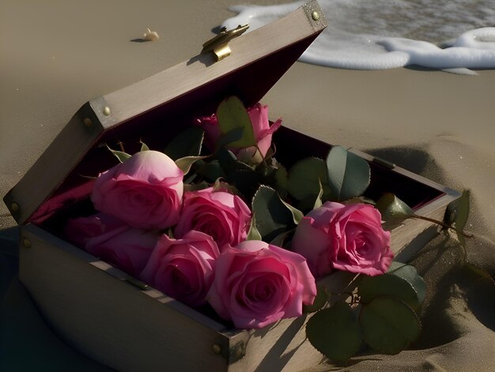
how far away is the bouquet of pink roses located at (255, 233) from the camera in this shot
Round it. -> 92 centimeters, roughly.
From where this photo was taken, how far away is the brass latch located at (223, 42)? Round it. -> The camera is 96 centimeters from the brass latch located at (223, 42).
Distance to pixel (3, 291) exceeds distance to the pink rose bloom located at (260, 284) by how much? Round it. -> Roughly 17 centimeters.
Which sits closer to the camera, the green leaf located at (394, 285) or pixel (380, 181), in this frame? -> The green leaf located at (394, 285) is the nearer one.
